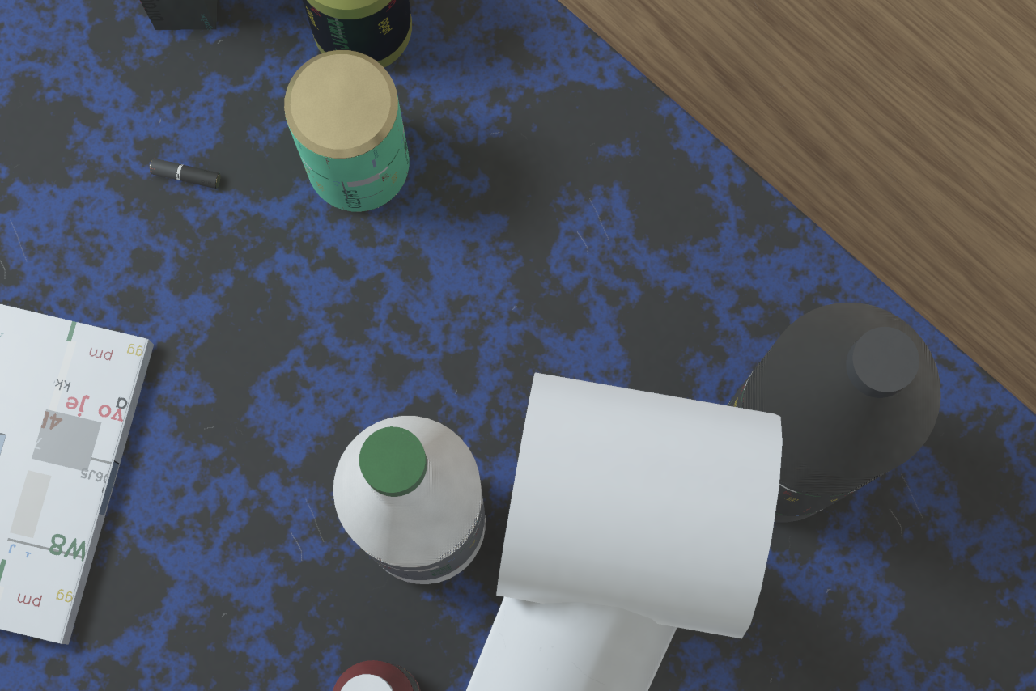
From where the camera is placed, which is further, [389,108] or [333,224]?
[333,224]

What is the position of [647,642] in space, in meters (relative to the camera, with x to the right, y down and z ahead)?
(0.036, 0.083, 0.479)

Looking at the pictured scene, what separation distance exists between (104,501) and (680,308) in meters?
0.379

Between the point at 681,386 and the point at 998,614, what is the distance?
240 millimetres

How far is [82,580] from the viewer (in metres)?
1.053

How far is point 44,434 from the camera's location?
1.064 meters

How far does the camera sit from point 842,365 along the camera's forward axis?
0.797m

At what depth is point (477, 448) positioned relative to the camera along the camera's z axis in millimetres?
1081

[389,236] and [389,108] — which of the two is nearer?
[389,108]

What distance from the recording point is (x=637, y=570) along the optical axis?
0.456 m

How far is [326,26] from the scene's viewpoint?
3.478ft

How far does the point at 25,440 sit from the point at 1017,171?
4.501ft

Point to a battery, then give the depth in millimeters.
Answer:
(184, 173), 1104 millimeters

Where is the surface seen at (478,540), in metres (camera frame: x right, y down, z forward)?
(-0.023, 0.115, 1.019)

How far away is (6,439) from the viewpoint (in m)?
1.063

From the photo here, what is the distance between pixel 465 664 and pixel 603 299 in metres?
0.245

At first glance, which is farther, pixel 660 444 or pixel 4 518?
pixel 4 518

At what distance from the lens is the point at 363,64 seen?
3.286ft
